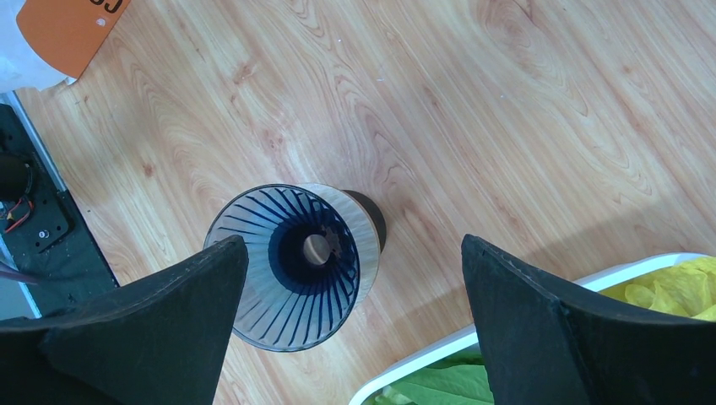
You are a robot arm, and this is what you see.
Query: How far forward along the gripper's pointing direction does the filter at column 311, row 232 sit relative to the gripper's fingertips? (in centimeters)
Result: Close to 7.4 cm.
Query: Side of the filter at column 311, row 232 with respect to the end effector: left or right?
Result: Should be left.
